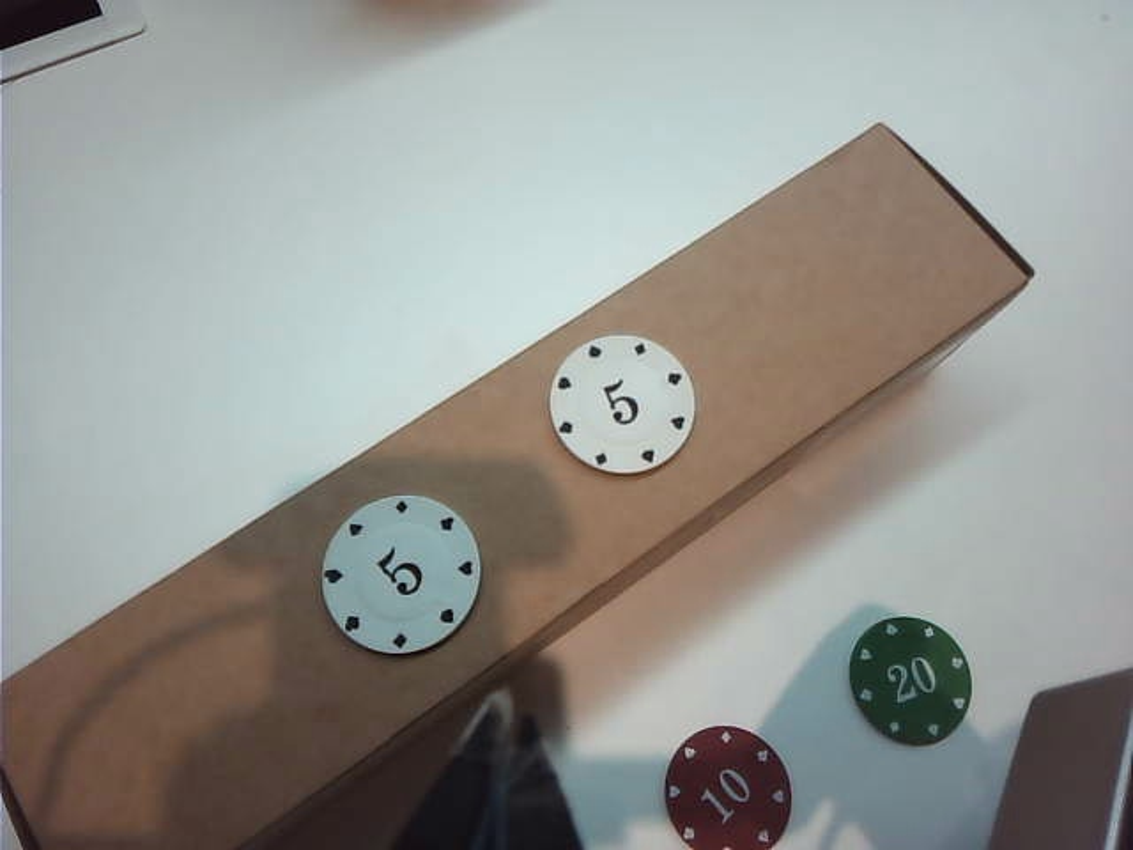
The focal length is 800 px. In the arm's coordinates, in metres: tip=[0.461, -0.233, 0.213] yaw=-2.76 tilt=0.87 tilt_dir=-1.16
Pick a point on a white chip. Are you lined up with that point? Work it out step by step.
White chip: at (402, 558)
Where the gripper would land if lowered vertically: (559, 741)
Error right in the image ~ -0.037 m
Error up in the image ~ 0.041 m
Image right, in the arm's axes = (cos(yaw), sin(yaw)) = (cos(-2.76), sin(-2.76)) = (-0.928, -0.372)
Image up, in the arm's axes = (-sin(yaw), cos(yaw)) = (0.372, -0.928)
Move = error right * image right + error up * image up = -0.037 * (-0.928, -0.372) + 0.041 * (0.372, -0.928) = (0.050, -0.024) m
New position = tip + move = (0.461, -0.233) + (0.050, -0.024) = (0.511, -0.257) m
Length of the move = sqrt(0.050**2 + (-0.024)**2) = 0.055 m
Lined up (within 0.02 m)? 0.055 >= 0.02, so no
